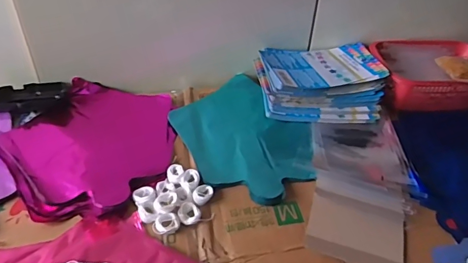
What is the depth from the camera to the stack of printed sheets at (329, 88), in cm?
68.6
